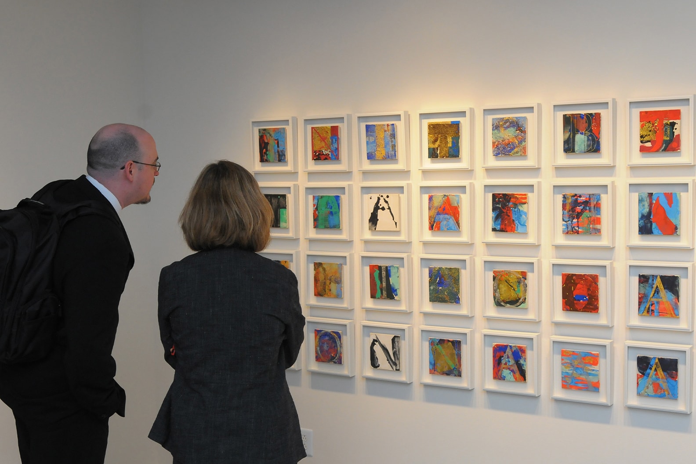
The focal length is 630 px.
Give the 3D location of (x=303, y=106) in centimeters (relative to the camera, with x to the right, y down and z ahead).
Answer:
(-21, -60, 301)

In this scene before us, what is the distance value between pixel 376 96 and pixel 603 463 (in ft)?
5.95

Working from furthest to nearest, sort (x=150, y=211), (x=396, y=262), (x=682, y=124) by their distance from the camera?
(x=150, y=211) > (x=396, y=262) > (x=682, y=124)

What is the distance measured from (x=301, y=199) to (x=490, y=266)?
96cm

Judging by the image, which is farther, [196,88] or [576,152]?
[196,88]

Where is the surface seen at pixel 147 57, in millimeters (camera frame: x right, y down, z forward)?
(-1084, -946, 3408)

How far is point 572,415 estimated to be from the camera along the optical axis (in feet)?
8.45

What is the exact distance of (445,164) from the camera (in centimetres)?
270

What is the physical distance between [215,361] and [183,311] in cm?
18

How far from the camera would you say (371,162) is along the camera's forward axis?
2.85 metres

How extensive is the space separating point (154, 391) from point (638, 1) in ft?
9.97

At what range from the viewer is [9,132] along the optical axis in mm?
2771

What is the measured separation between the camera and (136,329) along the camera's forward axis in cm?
342

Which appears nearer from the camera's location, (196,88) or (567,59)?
(567,59)

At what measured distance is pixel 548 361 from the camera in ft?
8.50

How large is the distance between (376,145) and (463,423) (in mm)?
1294

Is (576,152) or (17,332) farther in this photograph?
(576,152)

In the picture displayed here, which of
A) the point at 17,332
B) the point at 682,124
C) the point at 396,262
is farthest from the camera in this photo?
the point at 396,262

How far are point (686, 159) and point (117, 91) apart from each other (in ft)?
8.80

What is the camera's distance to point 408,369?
2855 mm

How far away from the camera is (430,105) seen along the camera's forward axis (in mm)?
2729

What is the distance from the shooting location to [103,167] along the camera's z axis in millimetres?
2031

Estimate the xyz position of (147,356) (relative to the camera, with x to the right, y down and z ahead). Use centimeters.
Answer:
(-111, 69, 349)
